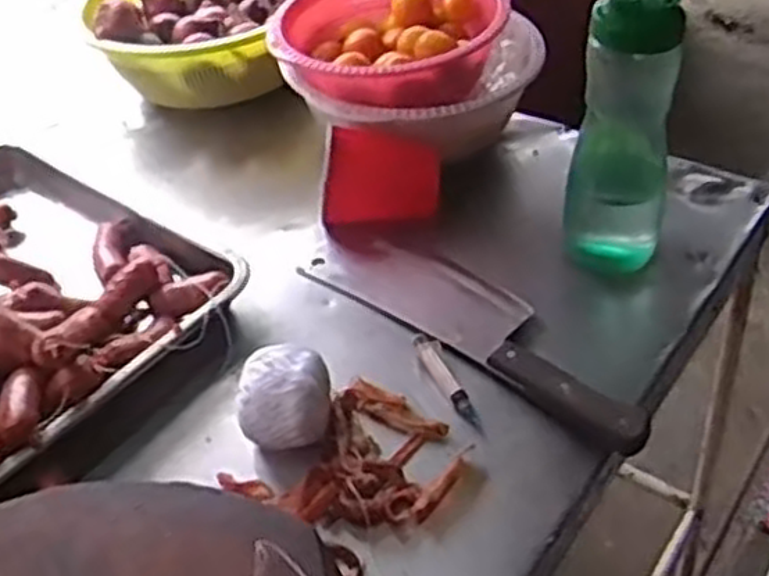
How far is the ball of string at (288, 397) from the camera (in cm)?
69.4
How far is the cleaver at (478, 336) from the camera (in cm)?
79.0
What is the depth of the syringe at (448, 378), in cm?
74.3
